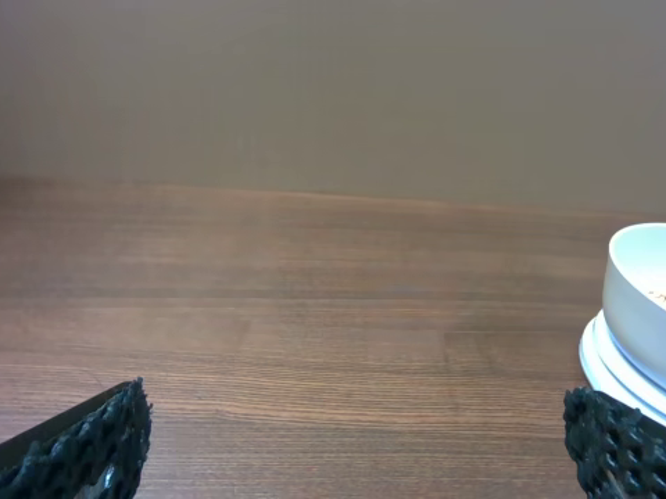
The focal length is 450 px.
<question>How much farther off is point (x=264, y=330) than point (x=385, y=473)?
[a] 19.2 centimeters [b] 33.9 centimeters [c] 10.9 centimeters</question>
<answer>c</answer>
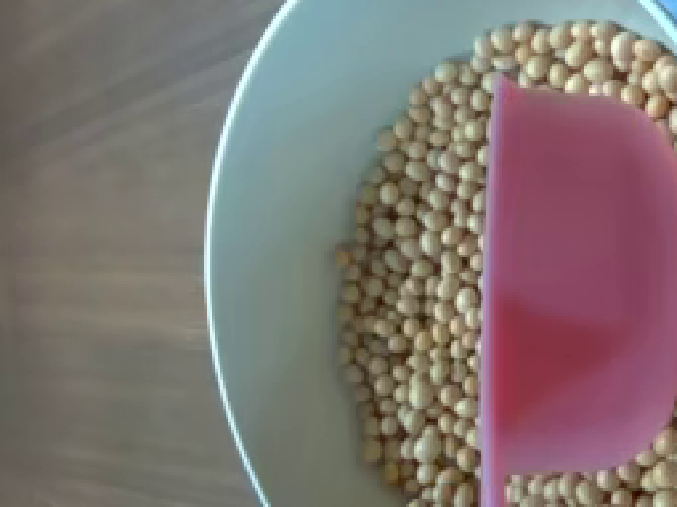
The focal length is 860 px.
<question>How much farther off is point (x=147, y=288) than point (x=442, y=468)?
[a] 5.8 centimeters [b] 16.0 centimeters [c] 9.7 centimeters [d] 26.6 centimeters</question>
<answer>d</answer>
